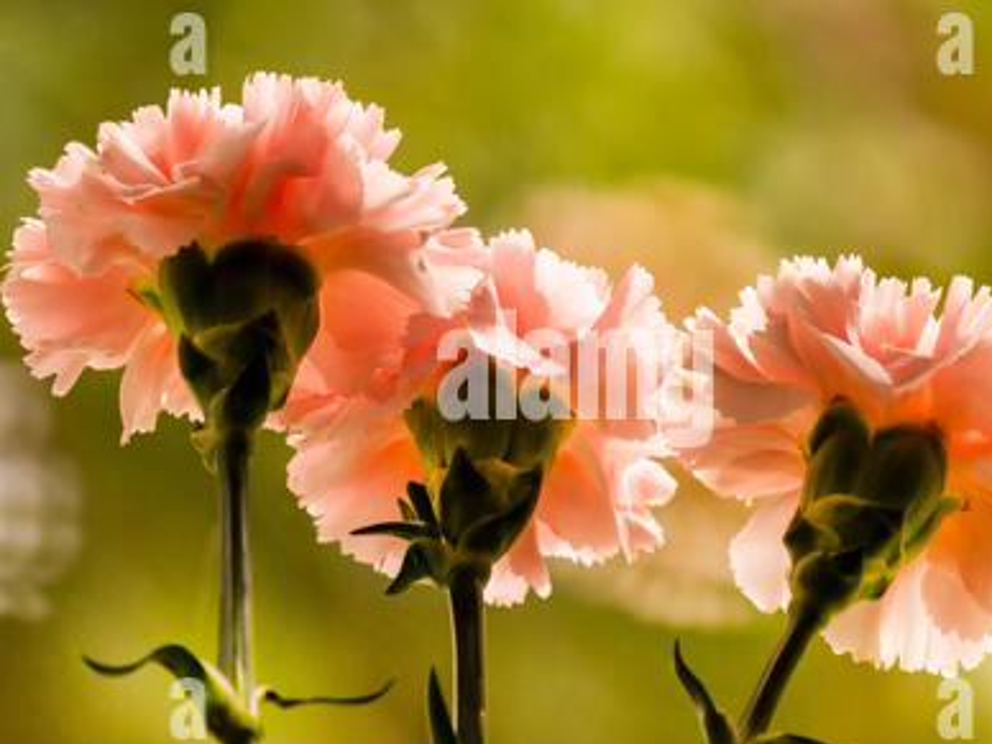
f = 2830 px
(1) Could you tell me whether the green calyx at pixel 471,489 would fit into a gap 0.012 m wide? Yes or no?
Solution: No
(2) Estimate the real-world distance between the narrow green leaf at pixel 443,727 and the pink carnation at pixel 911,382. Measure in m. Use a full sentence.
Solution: As the crow flies, the narrow green leaf at pixel 443,727 to the pink carnation at pixel 911,382 is 0.081 m.
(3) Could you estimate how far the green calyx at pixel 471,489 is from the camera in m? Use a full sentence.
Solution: The green calyx at pixel 471,489 is at a depth of 0.391 m.
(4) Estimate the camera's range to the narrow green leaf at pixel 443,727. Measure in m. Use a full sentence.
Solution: In this image, the depth of the narrow green leaf at pixel 443,727 is roughly 0.368 m.
